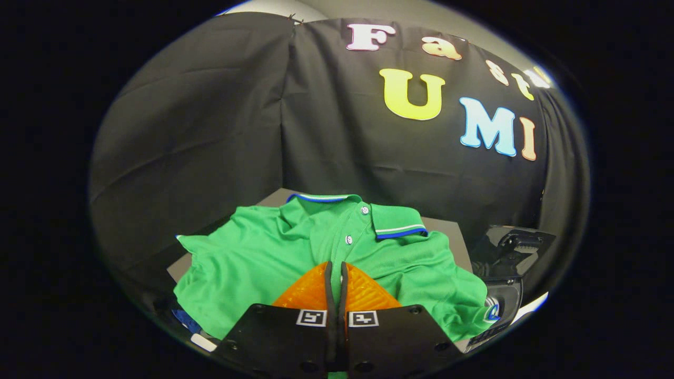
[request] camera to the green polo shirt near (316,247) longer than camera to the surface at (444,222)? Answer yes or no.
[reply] No.
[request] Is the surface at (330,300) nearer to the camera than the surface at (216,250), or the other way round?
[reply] The surface at (330,300).
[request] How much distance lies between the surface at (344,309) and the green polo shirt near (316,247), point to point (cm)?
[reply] 11.0 cm.
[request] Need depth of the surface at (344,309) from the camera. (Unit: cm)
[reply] 7.3 cm.
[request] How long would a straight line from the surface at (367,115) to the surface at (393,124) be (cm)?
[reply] 12.8 cm.
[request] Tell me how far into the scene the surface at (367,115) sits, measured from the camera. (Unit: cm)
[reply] 70.7 cm.
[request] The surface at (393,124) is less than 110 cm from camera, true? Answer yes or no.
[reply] Yes.
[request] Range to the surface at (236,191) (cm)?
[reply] 66.9 cm.
